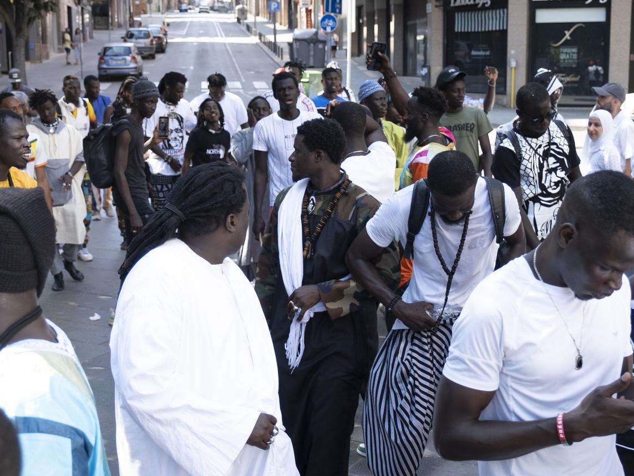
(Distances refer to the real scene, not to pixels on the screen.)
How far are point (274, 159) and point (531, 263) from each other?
508 centimetres

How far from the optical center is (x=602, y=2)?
89.5ft

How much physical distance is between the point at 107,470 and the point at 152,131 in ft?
23.4

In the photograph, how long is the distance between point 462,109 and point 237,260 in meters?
2.93

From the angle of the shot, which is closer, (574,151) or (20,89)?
(574,151)

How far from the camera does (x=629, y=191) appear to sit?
2611 mm

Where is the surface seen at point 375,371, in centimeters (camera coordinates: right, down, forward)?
(28, 63, 434)

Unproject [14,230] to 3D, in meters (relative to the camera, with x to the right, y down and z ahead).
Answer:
(-0.70, -0.02, 2.10)

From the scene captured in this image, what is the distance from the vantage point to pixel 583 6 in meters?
27.4

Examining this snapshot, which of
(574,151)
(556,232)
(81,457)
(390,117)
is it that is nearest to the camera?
(81,457)

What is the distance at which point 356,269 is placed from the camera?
14.6ft

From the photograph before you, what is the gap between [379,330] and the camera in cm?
759

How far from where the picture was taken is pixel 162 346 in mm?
2748

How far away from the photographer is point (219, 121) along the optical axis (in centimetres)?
900

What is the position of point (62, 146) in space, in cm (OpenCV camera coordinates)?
(-270, -97, 968)

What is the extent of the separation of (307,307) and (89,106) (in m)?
9.76

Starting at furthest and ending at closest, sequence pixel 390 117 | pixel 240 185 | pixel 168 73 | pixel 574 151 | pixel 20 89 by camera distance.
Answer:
pixel 20 89
pixel 390 117
pixel 168 73
pixel 574 151
pixel 240 185

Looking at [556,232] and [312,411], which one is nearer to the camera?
[556,232]

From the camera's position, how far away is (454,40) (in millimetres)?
30751

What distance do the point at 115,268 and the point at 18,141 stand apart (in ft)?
15.5

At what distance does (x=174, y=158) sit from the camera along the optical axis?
29.2 ft

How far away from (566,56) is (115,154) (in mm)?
22170

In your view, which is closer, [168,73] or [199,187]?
[199,187]
